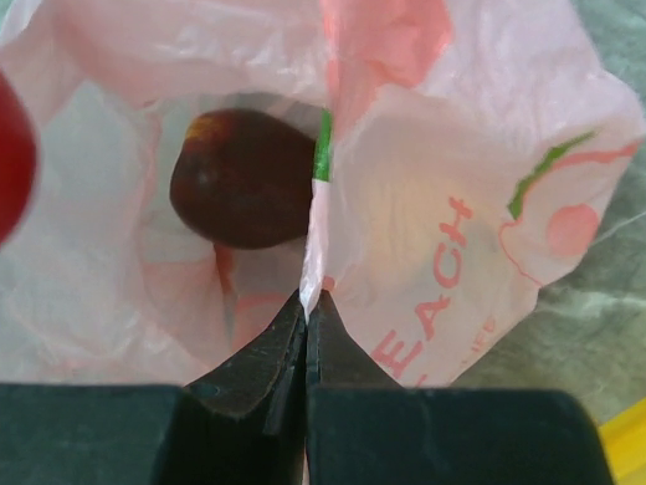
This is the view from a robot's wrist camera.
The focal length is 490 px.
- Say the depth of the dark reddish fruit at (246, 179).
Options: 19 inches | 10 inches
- 10 inches
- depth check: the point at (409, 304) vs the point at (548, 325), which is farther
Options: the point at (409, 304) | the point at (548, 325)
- the point at (548, 325)
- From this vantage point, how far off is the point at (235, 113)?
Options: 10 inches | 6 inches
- 10 inches
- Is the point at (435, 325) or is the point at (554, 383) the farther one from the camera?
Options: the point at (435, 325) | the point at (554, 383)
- the point at (554, 383)
